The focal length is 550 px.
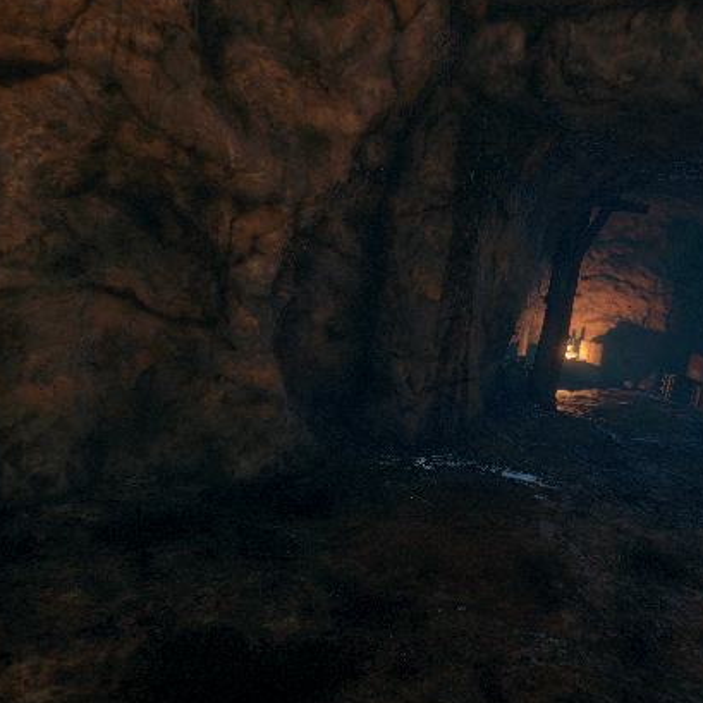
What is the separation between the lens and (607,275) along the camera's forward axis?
14335mm

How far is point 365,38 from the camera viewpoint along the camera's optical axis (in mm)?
5300

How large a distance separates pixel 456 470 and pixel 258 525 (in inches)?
89.5

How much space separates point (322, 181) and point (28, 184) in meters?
2.60

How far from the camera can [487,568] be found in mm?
4125

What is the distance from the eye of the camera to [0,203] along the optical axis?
192 inches

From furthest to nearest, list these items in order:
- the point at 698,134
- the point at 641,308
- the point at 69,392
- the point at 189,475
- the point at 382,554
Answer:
1. the point at 641,308
2. the point at 698,134
3. the point at 189,475
4. the point at 69,392
5. the point at 382,554

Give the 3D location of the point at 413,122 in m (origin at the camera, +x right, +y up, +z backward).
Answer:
(0.81, 2.87, -6.77)

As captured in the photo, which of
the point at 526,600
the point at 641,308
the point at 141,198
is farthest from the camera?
the point at 641,308

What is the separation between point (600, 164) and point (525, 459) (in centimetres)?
504

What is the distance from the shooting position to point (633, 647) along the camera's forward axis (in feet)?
11.5

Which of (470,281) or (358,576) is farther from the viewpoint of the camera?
(470,281)

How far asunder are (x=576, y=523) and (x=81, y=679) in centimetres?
401

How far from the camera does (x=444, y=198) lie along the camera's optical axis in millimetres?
6771

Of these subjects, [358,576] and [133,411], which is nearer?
[358,576]

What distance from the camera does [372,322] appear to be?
7526mm

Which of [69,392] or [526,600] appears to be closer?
[526,600]

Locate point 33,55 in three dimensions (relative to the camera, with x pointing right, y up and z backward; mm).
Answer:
(-2264, 2149, -4281)

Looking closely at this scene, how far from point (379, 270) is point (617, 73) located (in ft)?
12.1

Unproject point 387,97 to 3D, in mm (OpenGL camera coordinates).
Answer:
(433, 2843, -6065)

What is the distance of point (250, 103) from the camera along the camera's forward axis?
5378mm

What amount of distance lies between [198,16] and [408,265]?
3.45 metres

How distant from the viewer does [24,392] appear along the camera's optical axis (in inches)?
176
